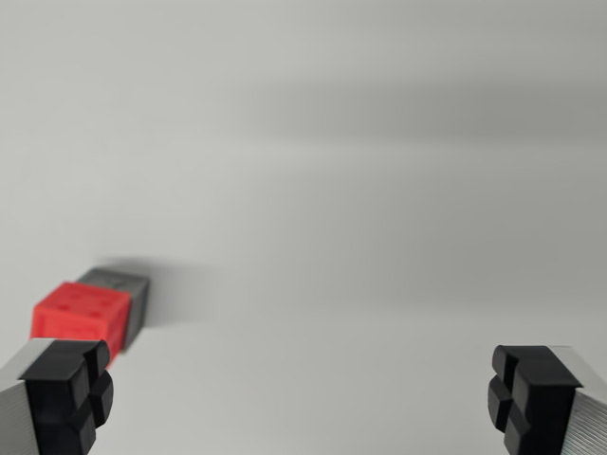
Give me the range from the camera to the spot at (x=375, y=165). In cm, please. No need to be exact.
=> 44 cm
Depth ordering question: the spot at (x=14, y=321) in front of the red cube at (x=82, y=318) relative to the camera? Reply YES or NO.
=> NO
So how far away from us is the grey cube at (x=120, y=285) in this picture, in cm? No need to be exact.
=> 43 cm
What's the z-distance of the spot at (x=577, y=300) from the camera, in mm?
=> 480 mm
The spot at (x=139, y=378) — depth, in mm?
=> 479 mm
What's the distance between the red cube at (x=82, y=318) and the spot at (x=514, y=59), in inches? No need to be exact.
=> 16 in
